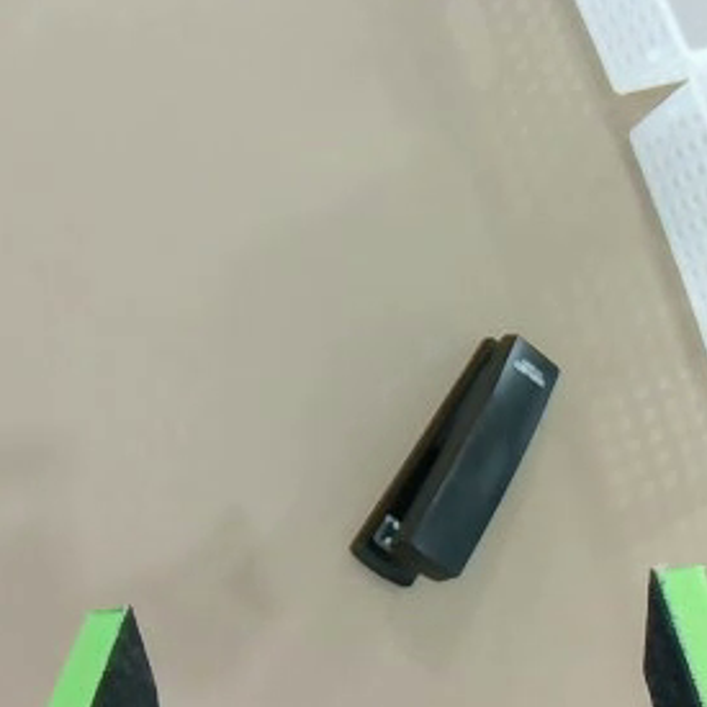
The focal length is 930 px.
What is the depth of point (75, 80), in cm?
40.5
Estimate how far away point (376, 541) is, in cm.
39.7
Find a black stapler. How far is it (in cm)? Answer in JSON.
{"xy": [422, 530], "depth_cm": 36.4}
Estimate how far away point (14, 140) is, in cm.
39.4
